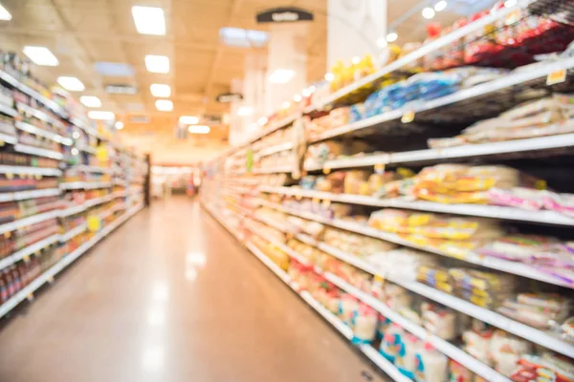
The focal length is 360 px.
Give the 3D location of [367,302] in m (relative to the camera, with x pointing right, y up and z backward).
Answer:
(0.58, -0.80, -2.60)

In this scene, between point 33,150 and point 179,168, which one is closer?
point 33,150

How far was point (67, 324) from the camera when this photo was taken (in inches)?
123

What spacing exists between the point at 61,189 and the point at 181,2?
4.16 m

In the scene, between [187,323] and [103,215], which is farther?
[103,215]

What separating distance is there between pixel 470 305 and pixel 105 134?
25.5 ft

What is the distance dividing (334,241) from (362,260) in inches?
20.7

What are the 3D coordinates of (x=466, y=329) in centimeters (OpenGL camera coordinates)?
(98, -76, -199)

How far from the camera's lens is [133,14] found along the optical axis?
22.4 feet

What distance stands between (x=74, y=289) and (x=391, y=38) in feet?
23.9

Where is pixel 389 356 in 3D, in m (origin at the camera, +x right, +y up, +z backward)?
(0.66, -1.06, -2.32)

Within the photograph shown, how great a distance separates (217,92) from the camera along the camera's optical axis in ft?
43.6

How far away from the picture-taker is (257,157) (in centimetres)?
591

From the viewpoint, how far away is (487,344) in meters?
1.78

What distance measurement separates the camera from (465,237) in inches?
72.3

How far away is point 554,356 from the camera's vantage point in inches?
59.6

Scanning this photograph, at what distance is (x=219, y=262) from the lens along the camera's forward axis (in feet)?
18.4

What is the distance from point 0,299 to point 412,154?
339cm

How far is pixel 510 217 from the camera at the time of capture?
61.3 inches

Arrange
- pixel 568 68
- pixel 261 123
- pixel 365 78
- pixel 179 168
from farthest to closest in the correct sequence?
pixel 179 168, pixel 261 123, pixel 365 78, pixel 568 68

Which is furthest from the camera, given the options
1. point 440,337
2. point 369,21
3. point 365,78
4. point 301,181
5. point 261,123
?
point 261,123

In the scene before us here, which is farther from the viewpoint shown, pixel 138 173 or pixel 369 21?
pixel 138 173

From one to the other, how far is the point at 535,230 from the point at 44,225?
182 inches
